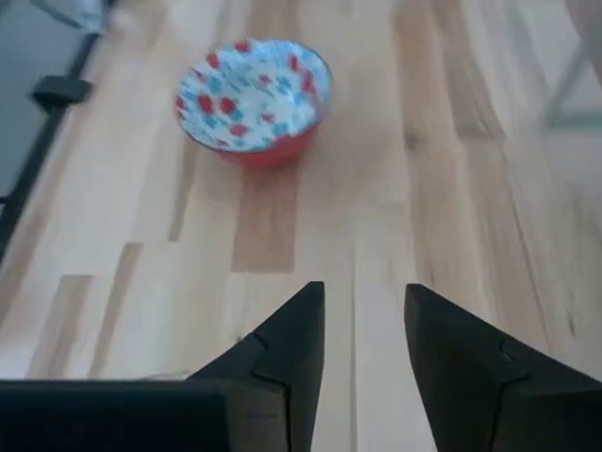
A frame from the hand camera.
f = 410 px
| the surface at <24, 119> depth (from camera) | 41.4 cm. |
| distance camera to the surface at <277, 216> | 31.8 cm. |
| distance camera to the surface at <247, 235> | 31.3 cm. |
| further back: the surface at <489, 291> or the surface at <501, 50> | The surface at <501, 50>. |
